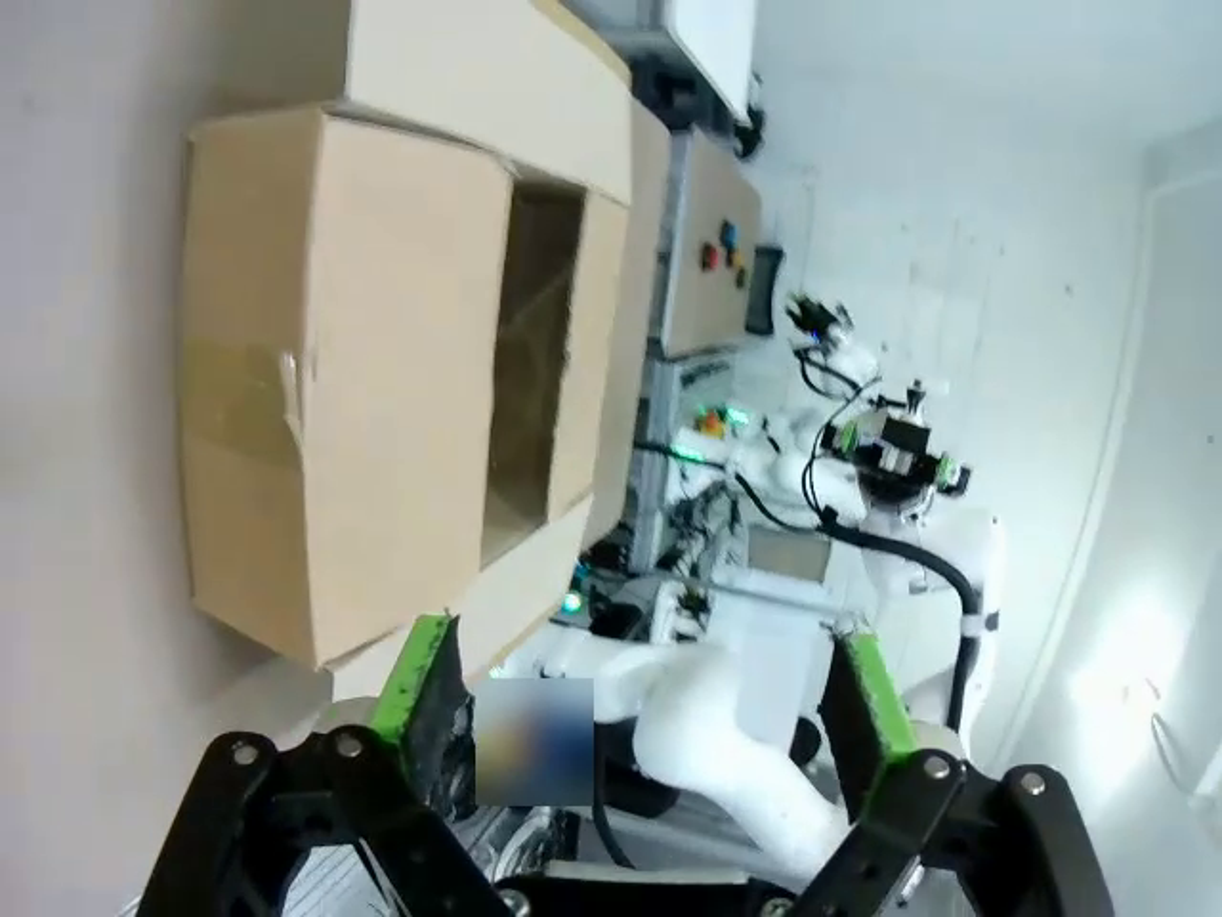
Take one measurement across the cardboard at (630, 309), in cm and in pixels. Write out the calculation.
Physical size ≈ 59.6 cm
Edges: (605, 534), (652, 116)
Size in pixels = √((652 - 605)² + (534 - 116)²) = 421 px
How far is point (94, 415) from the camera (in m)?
0.258
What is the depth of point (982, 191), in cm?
263.9
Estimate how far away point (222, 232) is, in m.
0.265
